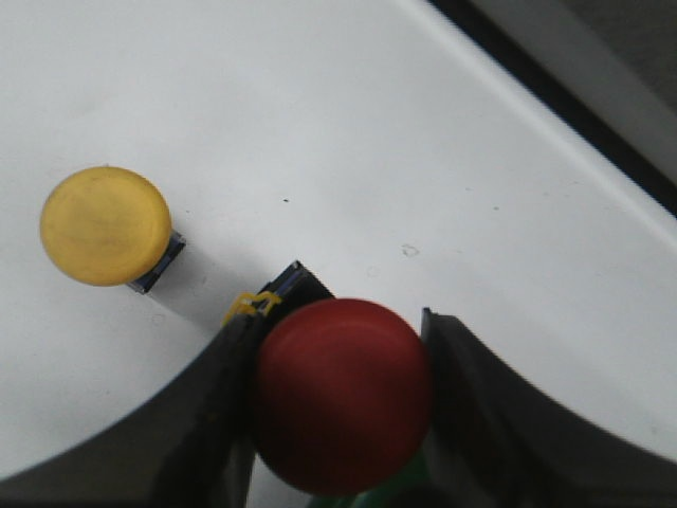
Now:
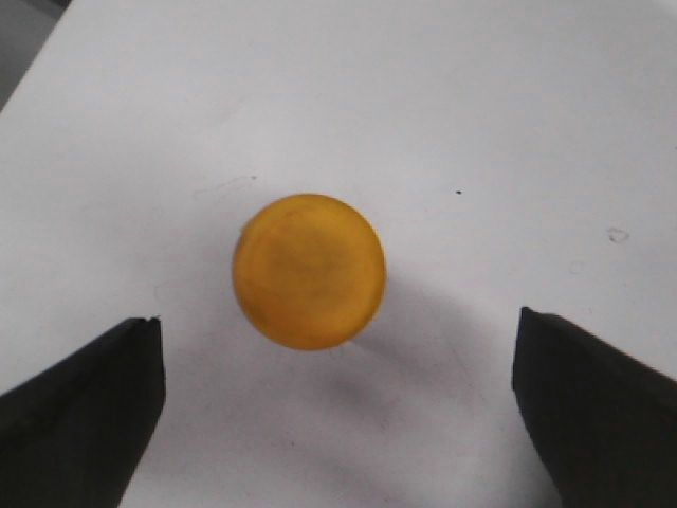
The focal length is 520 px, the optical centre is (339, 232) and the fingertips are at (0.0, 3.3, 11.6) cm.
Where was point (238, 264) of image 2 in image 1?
[45, 212]
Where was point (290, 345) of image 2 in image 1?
[78, 278]
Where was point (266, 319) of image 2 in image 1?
[61, 255]
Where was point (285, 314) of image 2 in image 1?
[76, 254]
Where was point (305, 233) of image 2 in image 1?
[104, 195]
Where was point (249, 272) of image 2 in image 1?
[52, 219]
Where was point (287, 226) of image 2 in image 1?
[90, 188]
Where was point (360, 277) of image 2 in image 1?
[144, 234]
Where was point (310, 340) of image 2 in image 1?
[95, 275]
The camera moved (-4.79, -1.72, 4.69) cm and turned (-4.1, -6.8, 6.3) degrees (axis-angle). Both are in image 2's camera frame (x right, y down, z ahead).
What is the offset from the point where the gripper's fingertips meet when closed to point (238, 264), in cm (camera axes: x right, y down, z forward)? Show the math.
Same point in image 1: (45, 212)
Lens distortion: small
With the camera's turn undone = (45, 212) rotated by (4.1, 6.8, -6.3) degrees = (118, 204)
Shift in x = 118 − 238 = -120 px
Pixels from centre = 118 − 339 = -221 px
Depth = (focal length × move right − pixels from centre × move ahead) / shift = (520 × (-4.79) − (-221) × 4.69) / (-120) = (-2490.8 − (-1036.49)) / (-120) = -1454.31 / (-120) = 12.1 cm
Right of the camera = (x − centre x) × depth / focal length = (238 − 339) × 12.1 / 520 = -2.4 cm
Down from the camera = (y − centre y) × depth / focal length = (264 − 232) × 12.1 / 520 = 0.7 cm
Offset = (right, down, depth) − fingertips = (-2.4, 0.7, 12.1) − (0.0, 3.3, 11.6) = (-2.4, -2.6, 0.5) cm
Between the fingers? no
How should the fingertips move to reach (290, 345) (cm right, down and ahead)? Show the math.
Same point in image 1: (78, 278)
Lens distortion: small
With the camera's turn undone = (78, 278) rotated by (4.1, 6.8, -6.3) degrees = (156, 263)
Shift in x = 156 − 290 = -134 px
Pixels from centre = 156 − 339 = -183 px
Depth = (focal length × move right − pixels from centre × move ahead) / shift = (520 × (-4.79) − (-183) × 4.69) / (-134) = (-2490.8 − (-858.27)) / (-134) = -1632.53 / (-134) = 12.2 cm
Right of the camera = (x − centre x) × depth / focal length = (290 − 339) × 12.2 / 520 = -1.1 cm
Down from the camera = (y − centre y) × depth / focal length = (345 − 232) × 12.2 / 520 = 2.7 cm
Offset = (right, down, depth) − fingertips = (-1.1, 2.7, 12.2) − (0.0, 3.3, 11.6) = (-1.1, -0.6, 0.6) cm
Between the fingers? maybe
